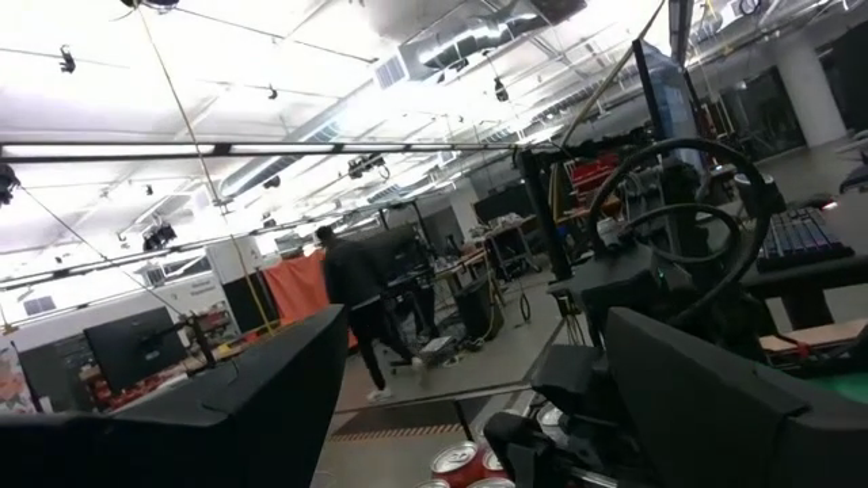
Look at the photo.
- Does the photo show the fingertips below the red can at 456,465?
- No.
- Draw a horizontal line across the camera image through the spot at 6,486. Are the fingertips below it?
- No.
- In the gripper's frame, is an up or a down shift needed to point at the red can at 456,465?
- It's down.
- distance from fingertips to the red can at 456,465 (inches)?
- Something like 15.4 inches.
